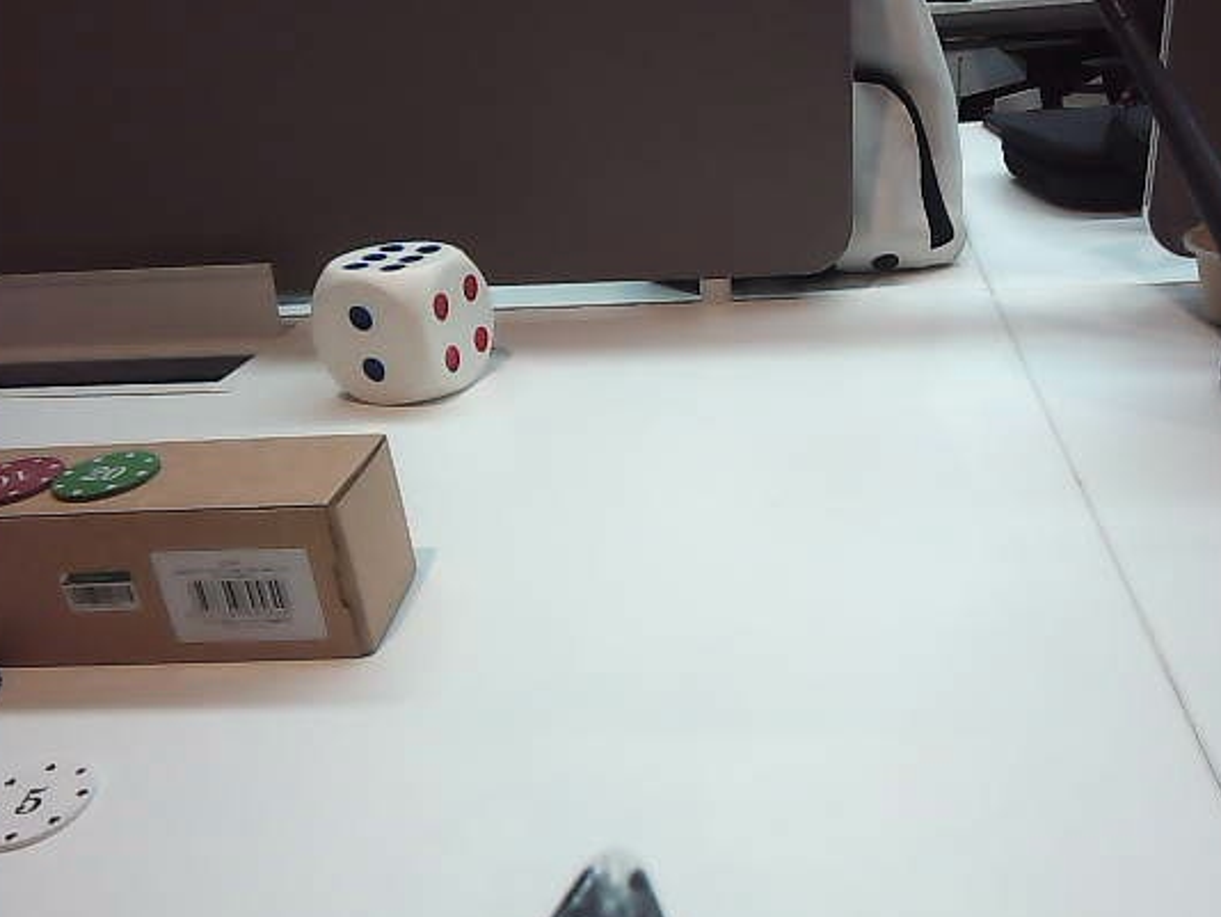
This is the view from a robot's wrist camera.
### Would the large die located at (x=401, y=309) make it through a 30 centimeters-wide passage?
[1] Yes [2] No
1

